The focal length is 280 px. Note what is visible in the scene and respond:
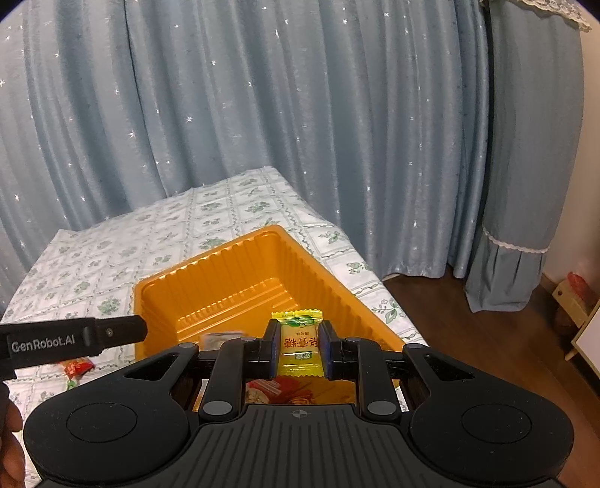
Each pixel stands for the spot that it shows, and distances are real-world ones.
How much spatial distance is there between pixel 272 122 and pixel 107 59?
0.555m

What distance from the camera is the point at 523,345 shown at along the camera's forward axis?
94.8cm

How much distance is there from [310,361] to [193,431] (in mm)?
81

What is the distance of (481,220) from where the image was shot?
1095 millimetres

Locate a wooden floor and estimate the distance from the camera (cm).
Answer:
(488, 319), 111.0 cm

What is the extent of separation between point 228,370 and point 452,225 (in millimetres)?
1353

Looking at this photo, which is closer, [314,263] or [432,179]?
[314,263]

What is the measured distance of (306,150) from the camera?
90.4cm

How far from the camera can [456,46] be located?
70.0 centimetres

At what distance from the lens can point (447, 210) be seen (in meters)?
1.131

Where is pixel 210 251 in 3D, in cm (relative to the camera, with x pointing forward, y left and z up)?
(36.0, 11.8, 1.1)

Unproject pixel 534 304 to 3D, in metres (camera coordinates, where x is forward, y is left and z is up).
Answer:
(1.087, -1.250, -0.234)

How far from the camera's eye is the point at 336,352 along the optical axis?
98 millimetres

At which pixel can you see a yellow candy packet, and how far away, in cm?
[298, 344], 13.1 cm

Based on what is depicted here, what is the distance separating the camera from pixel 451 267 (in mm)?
1391

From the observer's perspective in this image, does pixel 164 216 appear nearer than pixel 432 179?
Yes

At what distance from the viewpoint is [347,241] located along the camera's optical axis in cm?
43.7

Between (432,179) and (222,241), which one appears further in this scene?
(432,179)

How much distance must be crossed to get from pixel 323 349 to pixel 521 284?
4.419 feet
